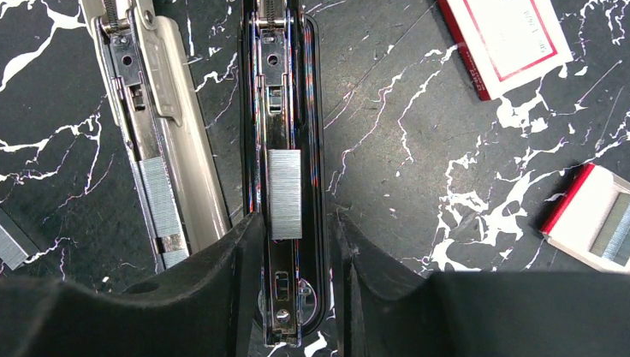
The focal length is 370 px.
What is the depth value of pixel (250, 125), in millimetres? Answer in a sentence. Measured from the camera, pixel (250, 125) is 170 mm away.
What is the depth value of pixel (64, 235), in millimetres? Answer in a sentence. Measured from the camera, pixel (64, 235) is 192 mm away.
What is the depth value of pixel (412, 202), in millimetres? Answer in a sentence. Measured from the camera, pixel (412, 202) is 182 mm away.
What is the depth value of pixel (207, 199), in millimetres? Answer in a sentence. Measured from the camera, pixel (207, 199) is 176 mm away.
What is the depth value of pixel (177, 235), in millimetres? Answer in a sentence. Measured from the camera, pixel (177, 235) is 159 mm away.
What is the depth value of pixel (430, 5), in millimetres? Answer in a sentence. Measured from the camera, pixel (430, 5) is 169 mm away.
